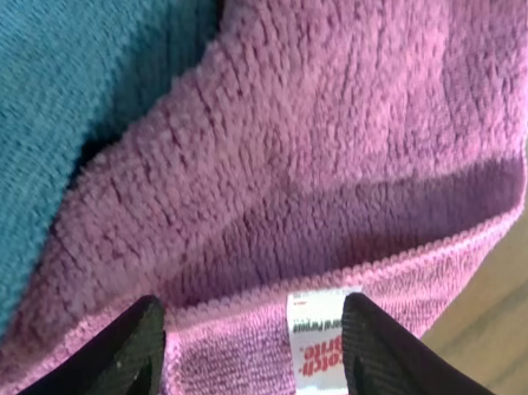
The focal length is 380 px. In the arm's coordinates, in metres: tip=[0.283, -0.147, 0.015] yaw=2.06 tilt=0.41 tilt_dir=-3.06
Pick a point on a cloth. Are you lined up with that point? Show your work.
Cloth: pixel (318, 171)
Where the gripper would land: (245, 318)
Offset right in the picture ≈ 0.021 m
Offset up in the picture ≈ 0.037 m
Picture right, in the arm's axes = (cos(yaw), sin(yaw)) = (cos(2.06), sin(2.06)) = (-0.470, 0.883)
Picture up, in the arm's axes = (-sin(yaw), cos(yaw)) = (-0.883, -0.470)
Move = offset right · picture right + offset up · picture up = 0.021 · (-0.470, 0.883) + 0.037 · (-0.883, -0.470) = (-0.043, 0.001) m
Target = tip + move = (0.283, -0.147) + (-0.043, 0.001) = (0.240, -0.146) m
Distance to move = √((-0.043)² + 0.001²) = 0.043 m
Lined up (within 0.02 m)? 0.043 ≥ 0.02, so no
